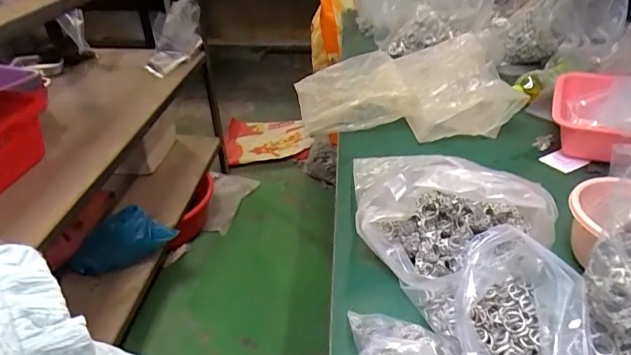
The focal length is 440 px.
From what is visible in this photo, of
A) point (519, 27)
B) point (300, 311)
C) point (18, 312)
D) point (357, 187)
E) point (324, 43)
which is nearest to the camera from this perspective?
point (18, 312)

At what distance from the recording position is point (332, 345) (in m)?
0.49

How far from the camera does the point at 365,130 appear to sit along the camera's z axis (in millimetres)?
840

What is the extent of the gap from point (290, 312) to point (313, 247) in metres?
0.30

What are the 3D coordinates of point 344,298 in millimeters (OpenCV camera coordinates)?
(35, 146, 536)

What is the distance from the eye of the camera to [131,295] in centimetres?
119.3

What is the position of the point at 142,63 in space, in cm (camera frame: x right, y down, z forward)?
(-56.6, -37.3, 144.4)

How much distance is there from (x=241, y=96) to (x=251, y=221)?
2.724 ft

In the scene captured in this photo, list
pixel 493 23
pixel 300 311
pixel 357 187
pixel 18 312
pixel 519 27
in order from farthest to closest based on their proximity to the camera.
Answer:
pixel 300 311, pixel 493 23, pixel 519 27, pixel 357 187, pixel 18 312

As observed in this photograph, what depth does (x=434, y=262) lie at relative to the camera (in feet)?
1.79

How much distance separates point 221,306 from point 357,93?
80.9 centimetres

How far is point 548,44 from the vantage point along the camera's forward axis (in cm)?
103.7

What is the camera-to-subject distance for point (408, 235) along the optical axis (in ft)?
1.86

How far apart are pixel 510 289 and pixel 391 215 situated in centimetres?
15.2

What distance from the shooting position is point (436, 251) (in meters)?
0.55

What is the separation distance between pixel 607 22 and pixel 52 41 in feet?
6.58

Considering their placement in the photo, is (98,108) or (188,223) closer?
(98,108)

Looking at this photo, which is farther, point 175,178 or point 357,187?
point 175,178

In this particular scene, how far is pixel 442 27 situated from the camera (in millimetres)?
1112

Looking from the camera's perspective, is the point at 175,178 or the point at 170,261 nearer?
the point at 170,261

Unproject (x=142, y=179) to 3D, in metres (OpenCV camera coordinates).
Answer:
(-0.618, 0.008, 1.575)

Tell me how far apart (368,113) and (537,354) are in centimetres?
56.4

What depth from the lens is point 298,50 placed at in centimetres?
230.2
